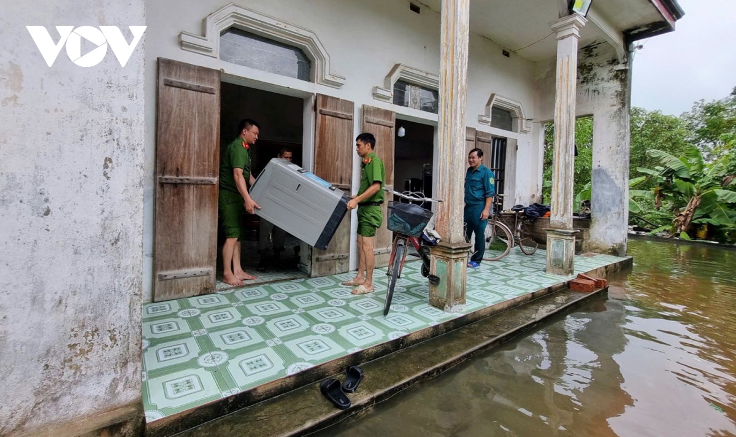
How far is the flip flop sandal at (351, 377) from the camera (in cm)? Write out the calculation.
Endpoints: (357, 366), (349, 393)
Physical size ≈ 17.4 cm
Size in the image = sqrt((357 - 349)^2 + (393 - 366)^2) = 28 px
Focal length ≈ 330 px
Distance from the camera = focal length * physical size / size in the image = 330 * 17.4 / 28 = 205.1 cm
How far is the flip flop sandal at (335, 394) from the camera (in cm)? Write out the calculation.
Endpoints: (327, 380), (343, 410)
Physical size ≈ 19.4 cm
Size in the image = sqrt((343 - 327)^2 + (410 - 380)^2) = 34 px
Distance from the camera = focal length * physical size / size in the image = 330 * 19.4 / 34 = 188.3 cm
